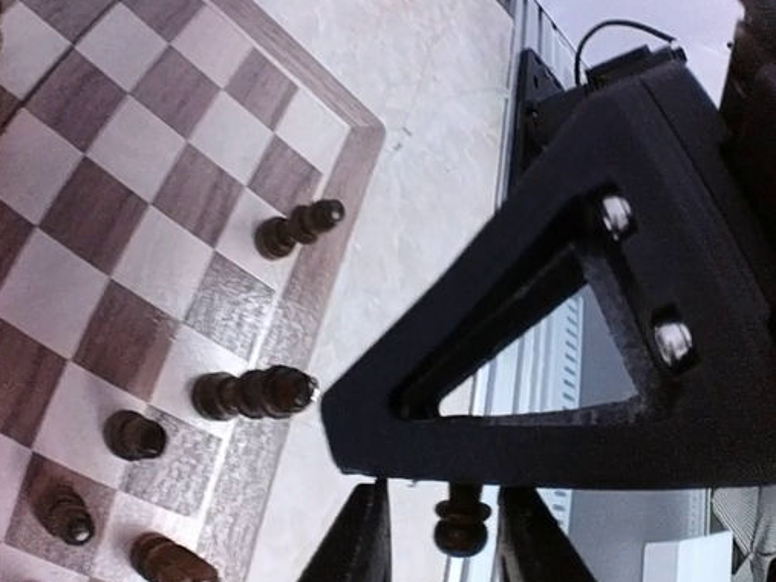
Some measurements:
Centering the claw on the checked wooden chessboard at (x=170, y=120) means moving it 101 millimetres left and 45 millimetres up.
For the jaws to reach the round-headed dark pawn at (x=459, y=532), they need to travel 3 millimetres right, 1 millimetre down and 6 millimetres back.
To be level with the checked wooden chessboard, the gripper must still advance 123 millimetres.
